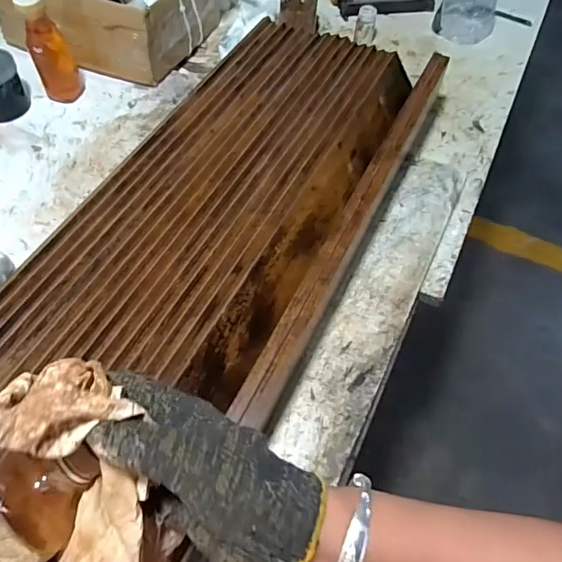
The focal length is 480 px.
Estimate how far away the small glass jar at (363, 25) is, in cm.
84.0
